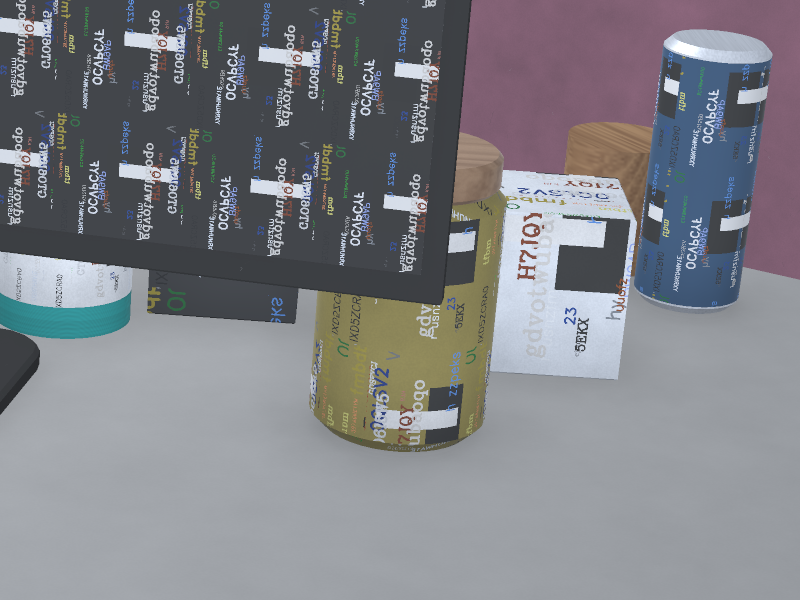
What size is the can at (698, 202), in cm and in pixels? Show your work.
True size ≈ 14.0 cm
Edges: (685, 312), (720, 31)
Size in pixels = √((720 − 685)² + (312 − 31)²) = 283 px
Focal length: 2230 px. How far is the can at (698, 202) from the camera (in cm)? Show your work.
Distance from the camera = focal length × true size / size in pixels = 2230 × 14.0 / 283 = 110.3 cm
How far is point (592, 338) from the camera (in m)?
1.01
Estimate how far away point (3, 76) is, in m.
0.86
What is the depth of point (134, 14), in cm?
84.1
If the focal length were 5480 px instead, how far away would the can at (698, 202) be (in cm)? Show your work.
Distance from the camera = focal length × true size / size in pixels = 5480 × 14.0 / 283 = 271.1 cm
